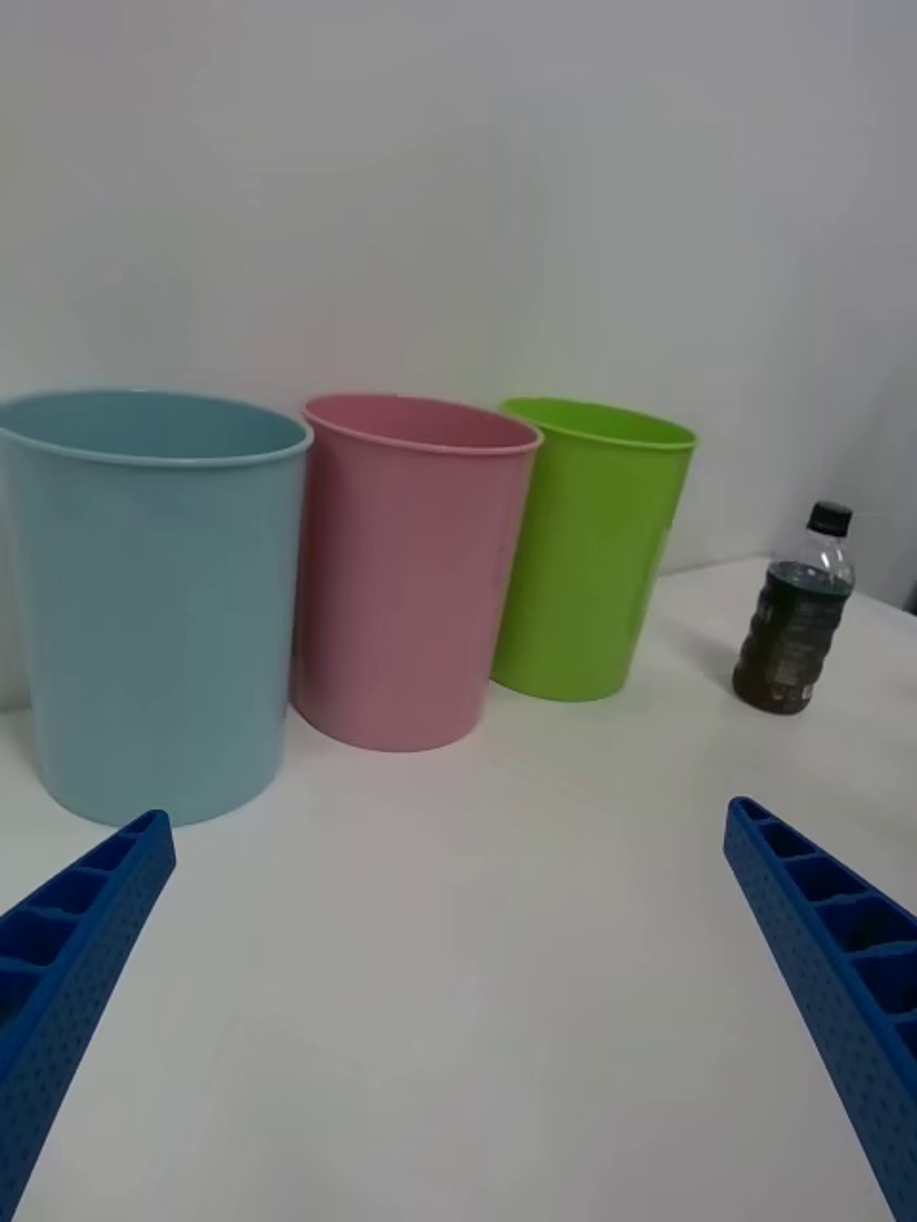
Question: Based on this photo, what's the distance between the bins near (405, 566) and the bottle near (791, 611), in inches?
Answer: 13.4 in

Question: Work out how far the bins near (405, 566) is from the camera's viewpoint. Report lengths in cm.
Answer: 45.8 cm

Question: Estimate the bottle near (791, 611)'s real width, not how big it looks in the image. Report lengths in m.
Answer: 0.067 m

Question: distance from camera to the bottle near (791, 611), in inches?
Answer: 24.0 in

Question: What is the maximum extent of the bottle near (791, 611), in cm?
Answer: 18.4 cm

